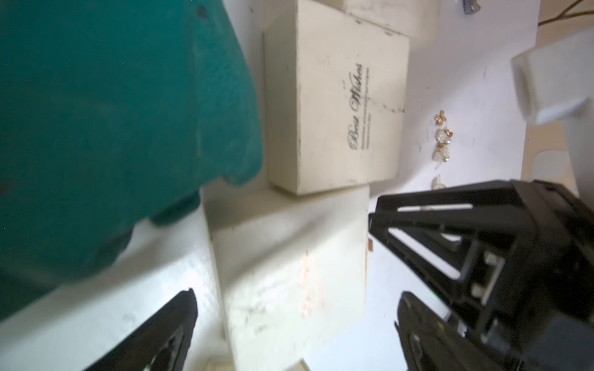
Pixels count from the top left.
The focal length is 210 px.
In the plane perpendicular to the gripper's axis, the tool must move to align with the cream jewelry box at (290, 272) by 0.3cm to the left and 0.2cm up.
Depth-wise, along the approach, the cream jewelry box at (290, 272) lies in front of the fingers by 1.3cm.
